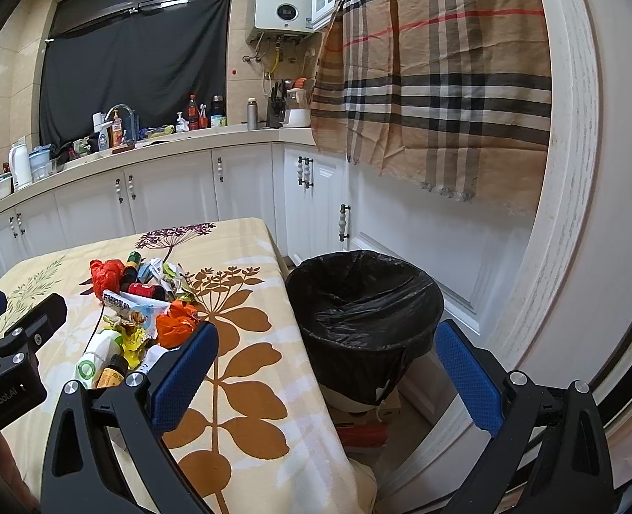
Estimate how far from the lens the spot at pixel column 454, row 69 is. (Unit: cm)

It's roughly 28.8 centimetres from the lens.

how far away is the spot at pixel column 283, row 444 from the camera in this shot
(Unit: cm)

That's 14.7 centimetres.

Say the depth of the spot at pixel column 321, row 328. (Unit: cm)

Its depth is about 48.6 centimetres.

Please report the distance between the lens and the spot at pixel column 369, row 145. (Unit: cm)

Roughly 52.6 centimetres from the viewpoint.

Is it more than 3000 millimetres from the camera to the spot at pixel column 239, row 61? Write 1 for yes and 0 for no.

0

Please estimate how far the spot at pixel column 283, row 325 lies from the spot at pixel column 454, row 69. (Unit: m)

Close to 0.434 metres.

